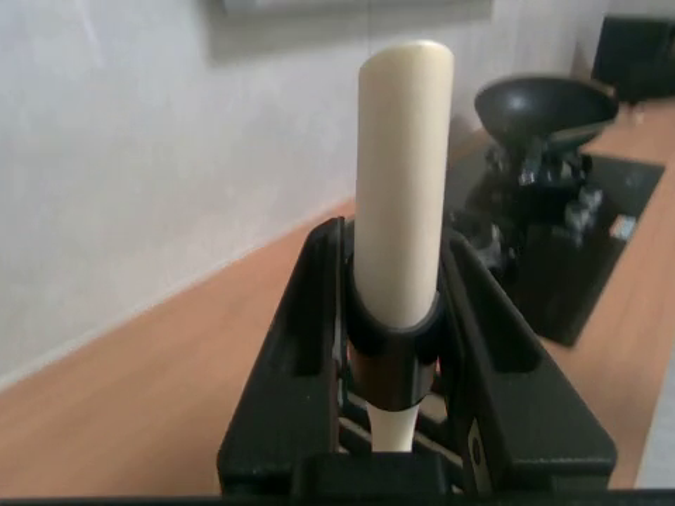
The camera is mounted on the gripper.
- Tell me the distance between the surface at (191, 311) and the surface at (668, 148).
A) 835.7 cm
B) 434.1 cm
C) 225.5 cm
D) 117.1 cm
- D
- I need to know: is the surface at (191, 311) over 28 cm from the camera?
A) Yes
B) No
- A
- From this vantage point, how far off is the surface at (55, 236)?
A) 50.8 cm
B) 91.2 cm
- A
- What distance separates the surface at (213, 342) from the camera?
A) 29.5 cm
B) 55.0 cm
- B
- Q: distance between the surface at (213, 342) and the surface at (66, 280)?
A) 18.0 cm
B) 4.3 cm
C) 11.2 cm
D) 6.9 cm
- A
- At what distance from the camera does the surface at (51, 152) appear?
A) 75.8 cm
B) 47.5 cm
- B
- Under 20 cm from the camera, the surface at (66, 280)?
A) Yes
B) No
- B
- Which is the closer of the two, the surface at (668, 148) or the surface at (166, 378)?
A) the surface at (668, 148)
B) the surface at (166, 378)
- B
